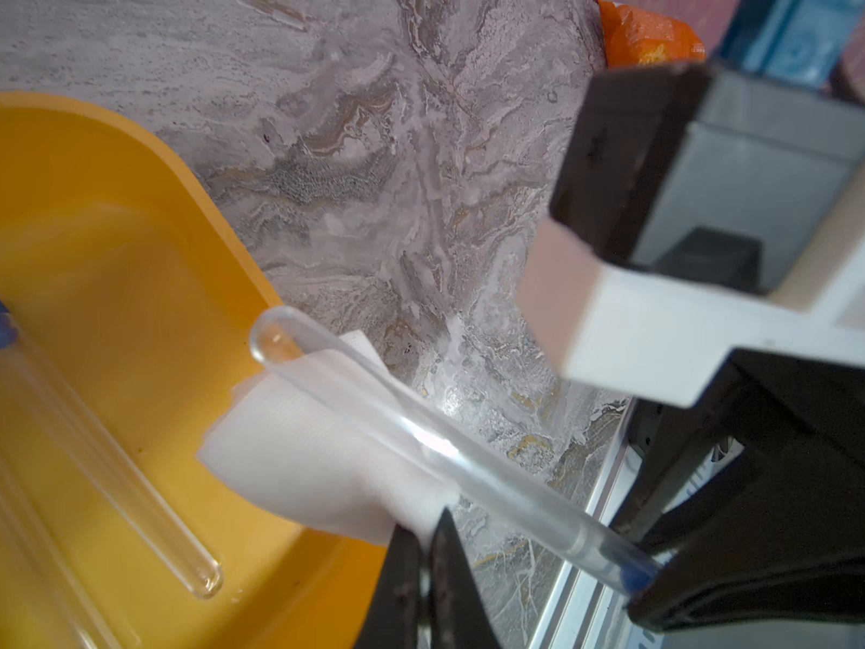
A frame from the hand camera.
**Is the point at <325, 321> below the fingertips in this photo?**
no

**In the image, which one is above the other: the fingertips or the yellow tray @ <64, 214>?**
the yellow tray @ <64, 214>

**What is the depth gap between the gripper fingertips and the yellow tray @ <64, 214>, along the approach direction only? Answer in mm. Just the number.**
112

